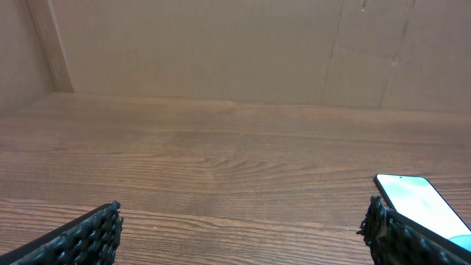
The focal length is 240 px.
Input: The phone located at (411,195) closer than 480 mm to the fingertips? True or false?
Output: true
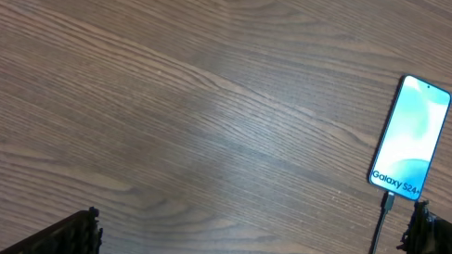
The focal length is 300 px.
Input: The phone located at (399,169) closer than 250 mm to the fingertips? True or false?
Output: false
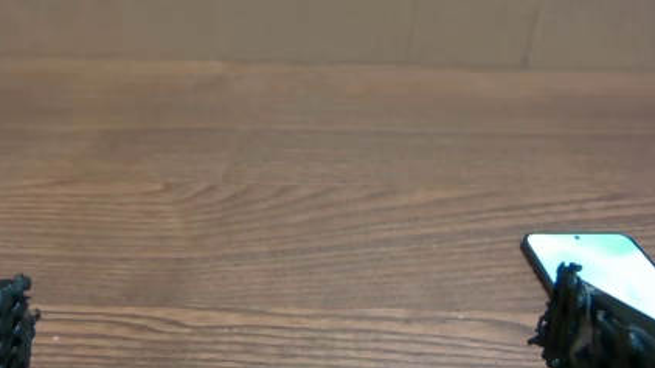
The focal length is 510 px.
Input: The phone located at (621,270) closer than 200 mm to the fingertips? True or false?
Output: false
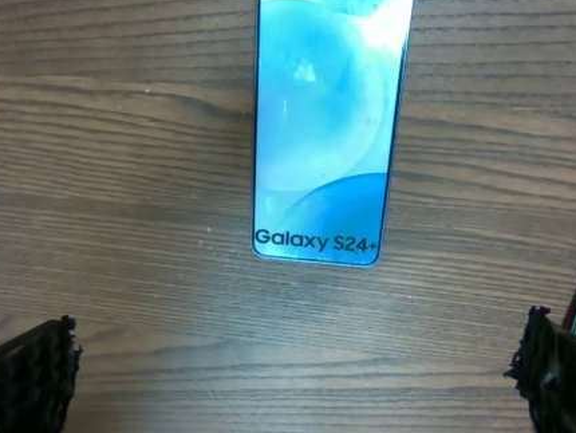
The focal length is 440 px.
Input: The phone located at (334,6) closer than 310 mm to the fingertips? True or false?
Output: true
